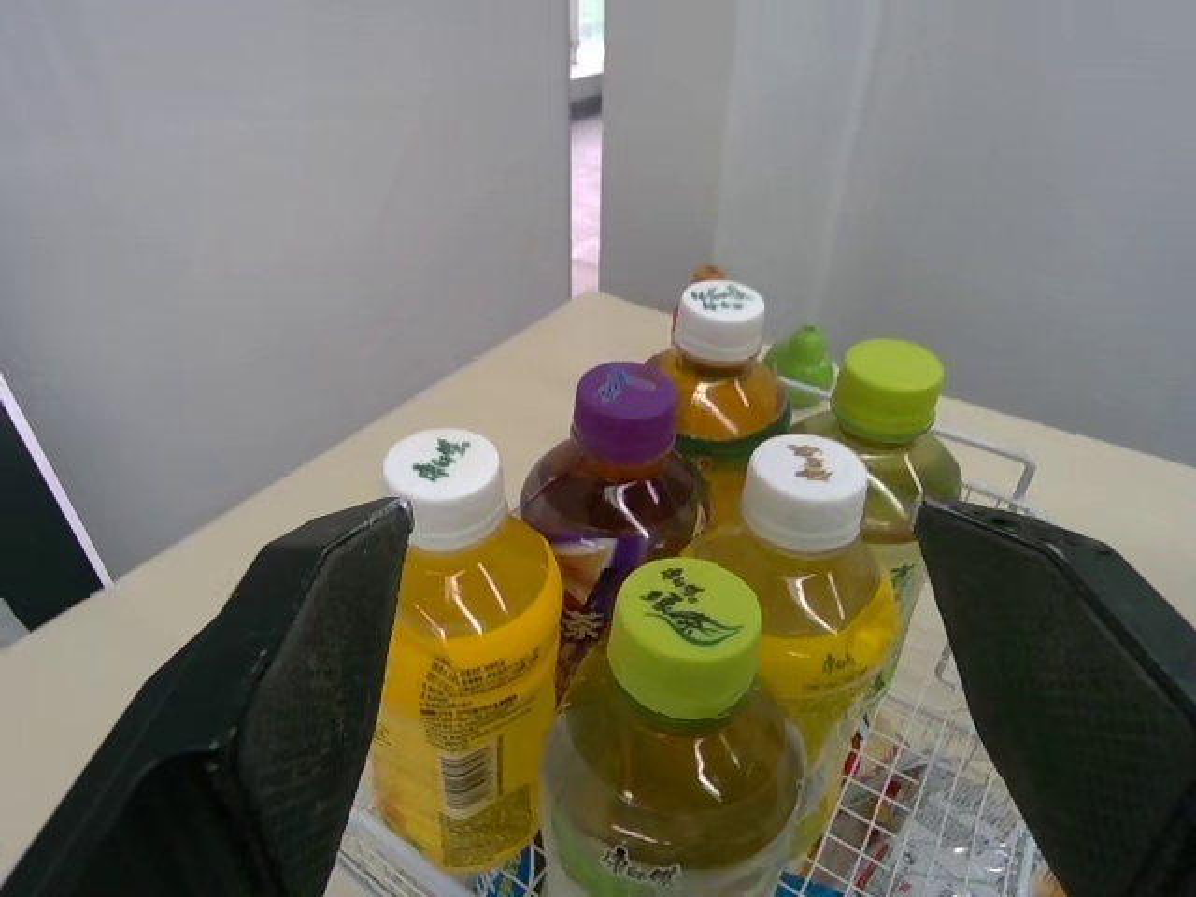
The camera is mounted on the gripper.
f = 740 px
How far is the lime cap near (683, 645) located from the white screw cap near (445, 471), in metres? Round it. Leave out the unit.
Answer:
0.07
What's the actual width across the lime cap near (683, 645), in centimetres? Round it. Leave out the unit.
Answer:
3
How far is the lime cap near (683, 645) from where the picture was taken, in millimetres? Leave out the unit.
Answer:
142
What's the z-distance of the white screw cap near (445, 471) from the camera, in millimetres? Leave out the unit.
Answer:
180
